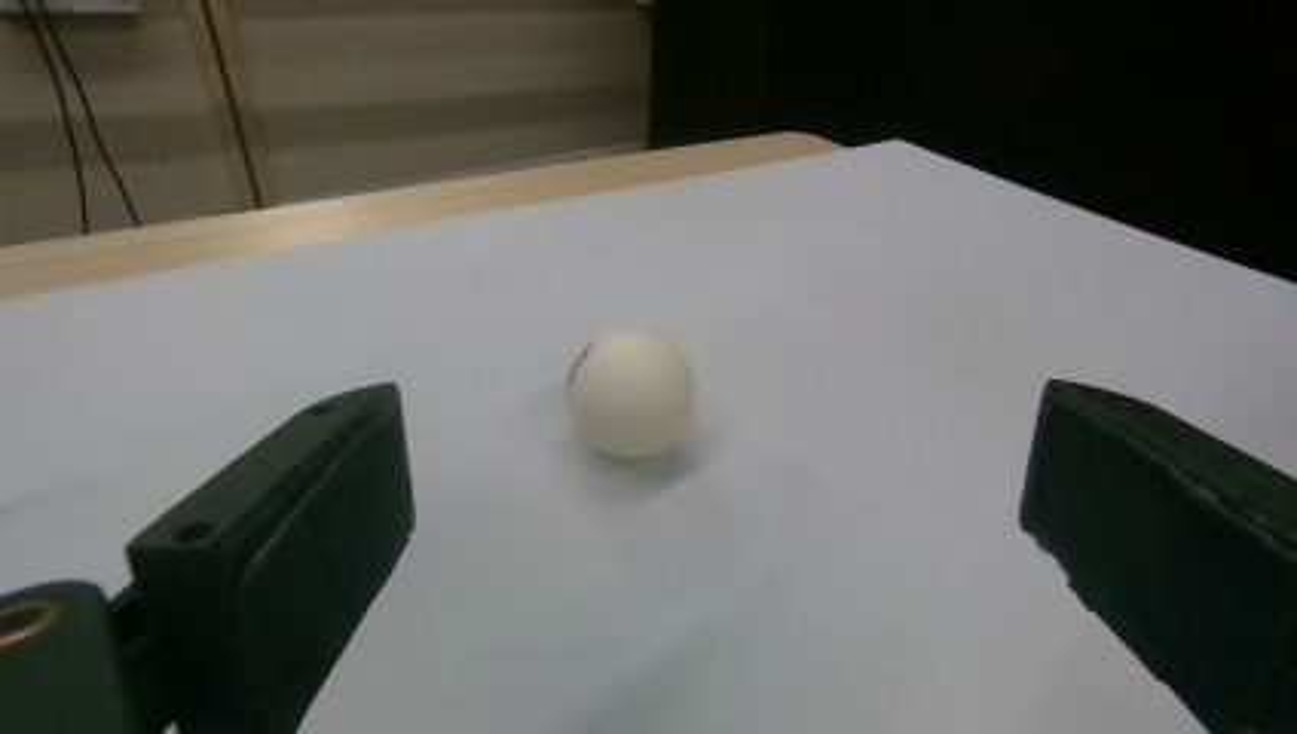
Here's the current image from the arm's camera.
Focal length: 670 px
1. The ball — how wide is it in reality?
3.8 cm
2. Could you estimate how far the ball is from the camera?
19.1 cm
